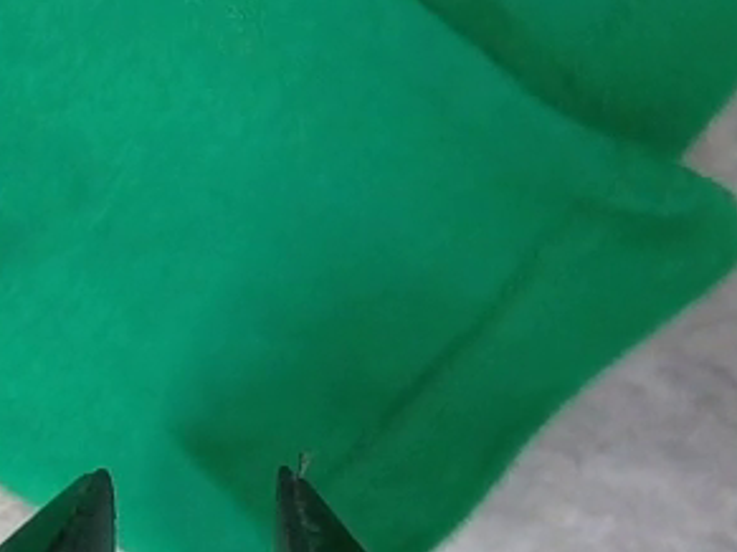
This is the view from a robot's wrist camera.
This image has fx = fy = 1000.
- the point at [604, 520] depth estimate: 20 centimetres
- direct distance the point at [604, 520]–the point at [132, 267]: 10 centimetres
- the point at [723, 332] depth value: 18 centimetres
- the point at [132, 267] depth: 16 centimetres
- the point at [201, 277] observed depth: 16 centimetres
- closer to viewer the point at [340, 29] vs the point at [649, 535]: the point at [340, 29]
